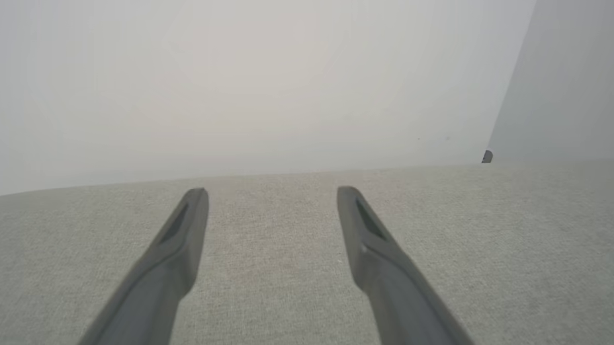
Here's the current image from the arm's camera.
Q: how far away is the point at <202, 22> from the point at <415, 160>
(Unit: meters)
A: The point at <415, 160> and the point at <202, 22> are 0.504 m apart.
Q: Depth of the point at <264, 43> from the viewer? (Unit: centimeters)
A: The point at <264, 43> has a depth from the camera of 54.4 cm.
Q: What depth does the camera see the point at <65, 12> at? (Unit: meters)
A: From the viewpoint of this photo, the point at <65, 12> is 0.454 m away.
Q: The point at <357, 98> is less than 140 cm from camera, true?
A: Yes.
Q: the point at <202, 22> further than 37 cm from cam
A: Yes.
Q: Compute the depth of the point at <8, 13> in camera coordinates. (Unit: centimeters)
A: The point at <8, 13> is at a depth of 43.6 cm.
